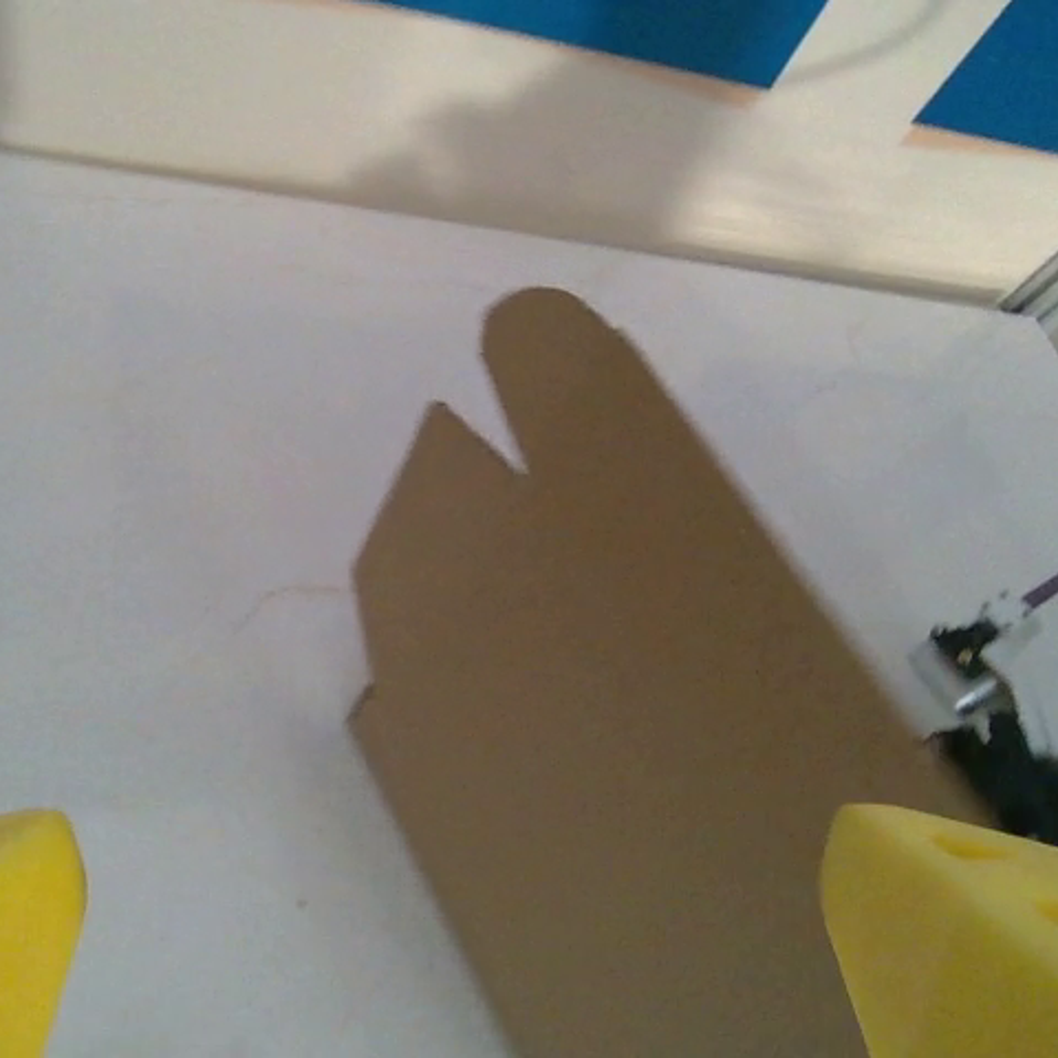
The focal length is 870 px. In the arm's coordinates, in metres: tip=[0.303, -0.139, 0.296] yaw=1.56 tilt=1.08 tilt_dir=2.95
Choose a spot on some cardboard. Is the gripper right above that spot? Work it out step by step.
Cardboard: pixel (620, 721)
Spot straight below the gripper: (212, 1035)
Offset right in the image ≈ 0.083 m
Offset up in the image ≈ 0.065 m
Image right, in the arm's axes = (cos(yaw), sin(yaw)) = (cos(1.56), sin(1.56)) = (0.011, 1.000)
Image up, in the arm's axes = (-sin(yaw), cos(yaw)) = (-1.000, 0.011)
Move = offset right × image right + offset up × image up = 0.083 × (0.011, 1.000) + 0.065 × (-1.000, 0.011) = (-0.064, 0.084) m
New position = tip + move = (0.303, -0.139) + (-0.064, 0.084) = (0.239, -0.055) m
Distance to move = √((-0.064)² + 0.084²) = 0.106 m
Lined up (within 0.02 m)? 0.106 ≥ 0.02, so no
